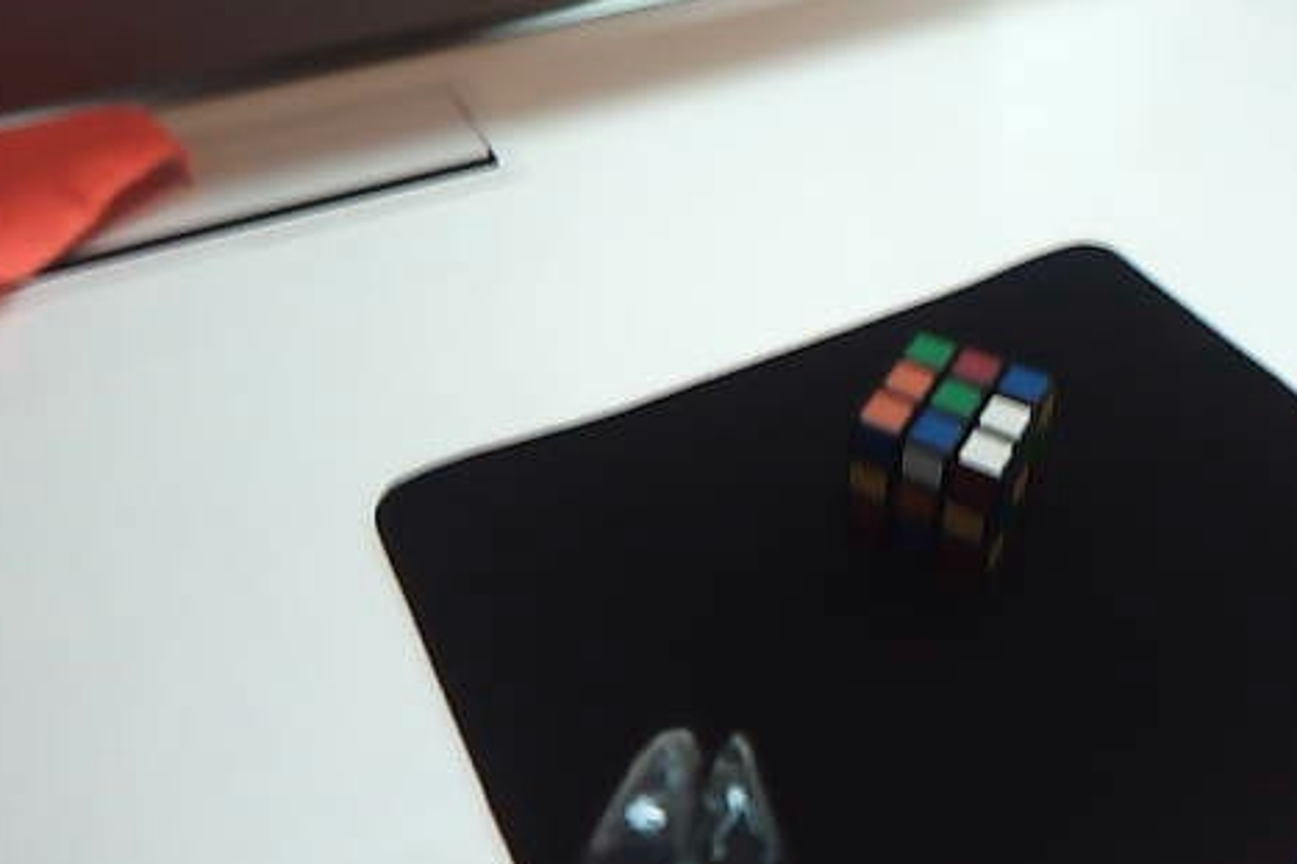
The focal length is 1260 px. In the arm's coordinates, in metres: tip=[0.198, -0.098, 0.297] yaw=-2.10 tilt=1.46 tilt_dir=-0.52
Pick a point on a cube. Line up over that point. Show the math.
Cube: at (948, 437)
Where the gripper would land: below the picture
Error right in the picture ≈ 0.045 m
Error up in the picture ≈ 0.272 m
Picture right, in the arm's axes = (cos(yaw), sin(yaw)) = (cos(-2.10), sin(-2.10)) = (-0.505, -0.863)
Picture up, in the arm's axes = (-sin(yaw), cos(yaw)) = (0.863, -0.505)
Move = error right × picture right + error up × picture up = 0.045 × (-0.505, -0.863) + 0.272 × (0.863, -0.505) = (0.212, -0.176) m
Goal = tip + move = (0.198, -0.098) + (0.212, -0.176) = (0.410, -0.274) m
Distance to move = √(0.212² + (-0.176)²) = 0.276 m
Lined up already (within 0.02 m)? 0.276 ≥ 0.02, so no
